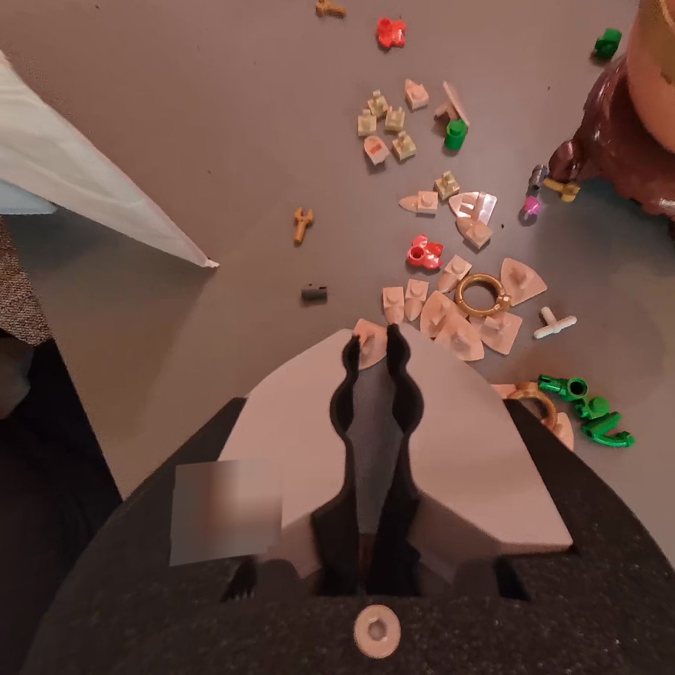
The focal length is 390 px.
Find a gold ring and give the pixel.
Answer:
(483, 295)

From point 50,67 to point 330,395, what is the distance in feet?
0.742

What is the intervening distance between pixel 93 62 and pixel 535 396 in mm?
251

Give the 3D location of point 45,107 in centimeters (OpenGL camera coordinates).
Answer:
(-6.0, 4.8, -9.4)

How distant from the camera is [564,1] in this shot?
187 mm

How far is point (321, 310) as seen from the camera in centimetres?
15.5

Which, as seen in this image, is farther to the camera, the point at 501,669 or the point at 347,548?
the point at 347,548

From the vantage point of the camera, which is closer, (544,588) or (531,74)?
(544,588)

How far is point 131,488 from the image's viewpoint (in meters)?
0.143

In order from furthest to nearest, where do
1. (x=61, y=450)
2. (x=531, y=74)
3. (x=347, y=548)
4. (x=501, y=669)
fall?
(x=61, y=450), (x=531, y=74), (x=347, y=548), (x=501, y=669)

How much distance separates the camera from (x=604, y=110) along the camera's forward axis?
138 mm

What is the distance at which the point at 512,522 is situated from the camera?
0.200 feet

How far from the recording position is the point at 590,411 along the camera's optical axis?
0.401ft

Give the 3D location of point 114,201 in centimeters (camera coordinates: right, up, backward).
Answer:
(-6.1, 3.7, -12.0)

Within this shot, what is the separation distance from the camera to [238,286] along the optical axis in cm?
16.3

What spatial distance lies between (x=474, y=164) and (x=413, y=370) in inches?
4.44

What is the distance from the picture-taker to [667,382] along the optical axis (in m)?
0.127

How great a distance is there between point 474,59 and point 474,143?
1.84 inches
